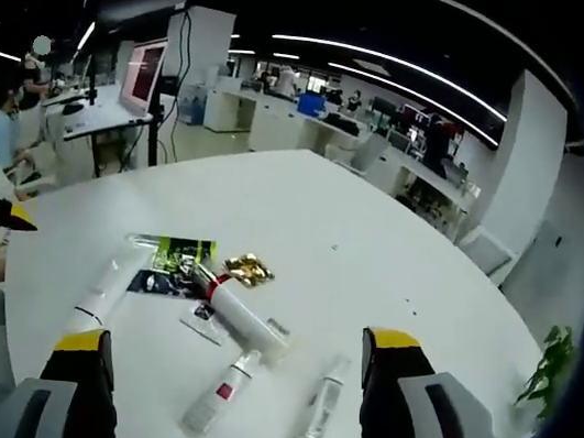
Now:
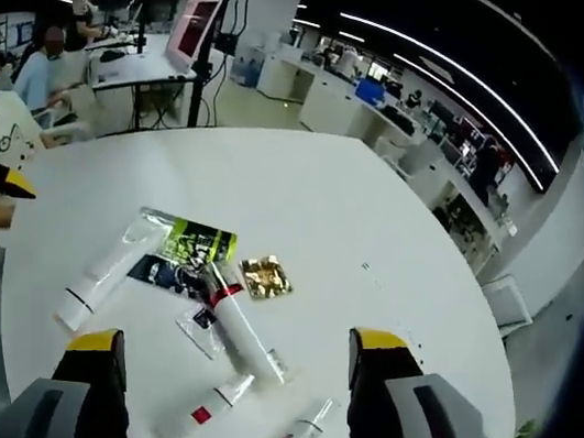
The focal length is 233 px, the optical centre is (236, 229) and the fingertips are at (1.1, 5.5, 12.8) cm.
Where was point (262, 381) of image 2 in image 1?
[268, 352]
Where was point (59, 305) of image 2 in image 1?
[68, 322]
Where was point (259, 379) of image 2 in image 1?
[264, 351]
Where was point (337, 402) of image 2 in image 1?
[346, 358]
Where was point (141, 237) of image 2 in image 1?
[131, 257]
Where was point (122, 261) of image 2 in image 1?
[120, 278]
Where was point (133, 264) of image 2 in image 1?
[130, 280]
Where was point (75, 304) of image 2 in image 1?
[84, 318]
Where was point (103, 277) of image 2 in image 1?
[106, 292]
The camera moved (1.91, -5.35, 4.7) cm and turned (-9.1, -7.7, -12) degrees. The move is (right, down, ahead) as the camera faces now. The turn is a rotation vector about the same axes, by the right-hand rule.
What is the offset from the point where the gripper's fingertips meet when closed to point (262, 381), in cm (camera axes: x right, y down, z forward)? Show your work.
Same point in image 1: (268, 352)
Lens distortion: too large to triangulate
Depth: about 20.8 cm
Right of the camera: about 2.7 cm
Down from the camera: about 16.2 cm
From the fingertips = (right, down, depth) - fingertips = (2.7, 16.2, 20.8) - (1.1, 5.5, 12.8) = (1.6, 10.7, 8.0) cm
Is that point where the fingertips would close? no
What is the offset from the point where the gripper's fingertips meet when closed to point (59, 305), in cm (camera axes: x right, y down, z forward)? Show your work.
Same point in image 1: (68, 322)
Lens distortion: too large to triangulate
Depth: about 20.7 cm
Right of the camera: about -21.0 cm
Down from the camera: about 9.1 cm
From the fingertips = (right, down, depth) - fingertips = (-21.0, 9.1, 20.7) - (1.1, 5.5, 12.8) = (-22.1, 3.6, 7.9) cm
Is that point where the fingertips would close? no
